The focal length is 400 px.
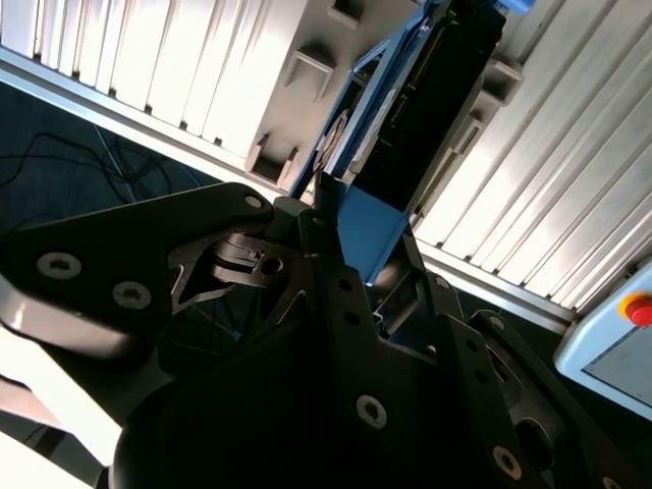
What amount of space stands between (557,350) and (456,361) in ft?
1.719

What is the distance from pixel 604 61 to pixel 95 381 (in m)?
0.472

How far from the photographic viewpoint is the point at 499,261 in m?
0.481

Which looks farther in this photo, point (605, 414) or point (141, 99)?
point (605, 414)

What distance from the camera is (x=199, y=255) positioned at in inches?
3.72

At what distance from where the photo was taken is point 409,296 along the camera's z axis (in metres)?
0.125

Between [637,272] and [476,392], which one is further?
[637,272]

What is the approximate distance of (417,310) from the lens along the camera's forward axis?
0.116 metres

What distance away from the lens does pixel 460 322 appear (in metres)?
0.099

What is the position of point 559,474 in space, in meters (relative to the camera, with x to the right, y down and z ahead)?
(0.050, 0.050, 0.085)

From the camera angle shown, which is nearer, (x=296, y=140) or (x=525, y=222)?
(x=296, y=140)

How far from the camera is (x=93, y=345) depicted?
0.209 ft

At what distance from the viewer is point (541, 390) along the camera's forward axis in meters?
0.099

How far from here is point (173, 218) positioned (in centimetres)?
8.9

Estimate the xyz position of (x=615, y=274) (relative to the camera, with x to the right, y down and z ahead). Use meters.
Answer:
(0.348, 0.039, 0.476)

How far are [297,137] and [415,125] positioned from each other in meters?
0.304

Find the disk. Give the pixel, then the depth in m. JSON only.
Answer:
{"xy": [438, 92], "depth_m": 0.130}

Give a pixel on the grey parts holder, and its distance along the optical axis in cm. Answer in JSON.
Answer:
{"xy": [307, 61], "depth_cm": 35.4}

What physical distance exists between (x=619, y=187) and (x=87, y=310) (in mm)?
515
